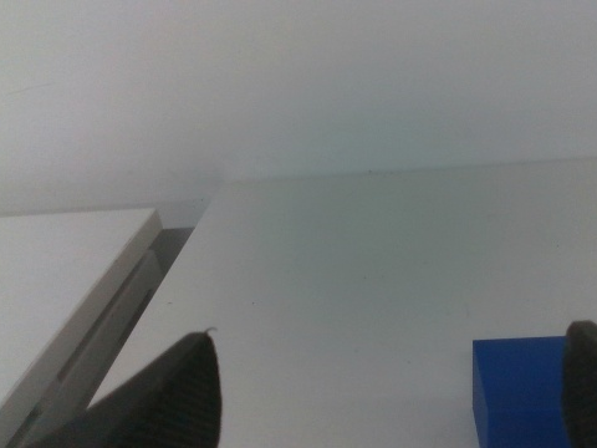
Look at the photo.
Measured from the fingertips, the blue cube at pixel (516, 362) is 7.4in away.
